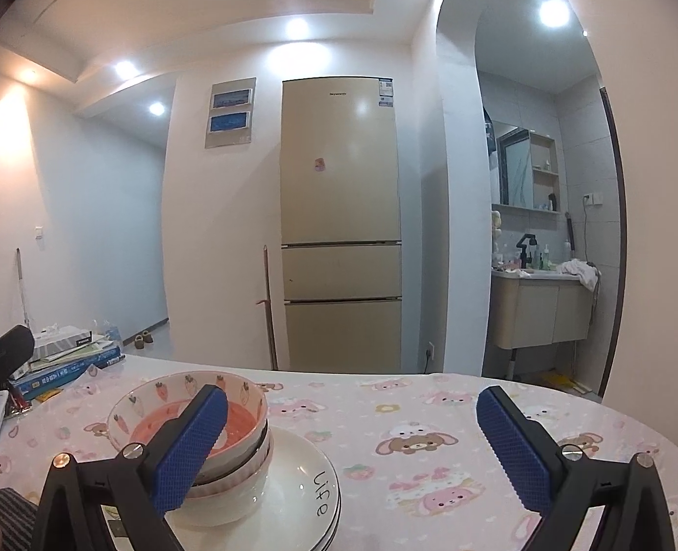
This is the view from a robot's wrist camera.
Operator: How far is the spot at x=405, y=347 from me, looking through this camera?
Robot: roughly 1.79 m
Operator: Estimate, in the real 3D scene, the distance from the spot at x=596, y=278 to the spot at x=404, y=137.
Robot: roughly 1.47 m
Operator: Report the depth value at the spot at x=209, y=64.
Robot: roughly 1.60 m
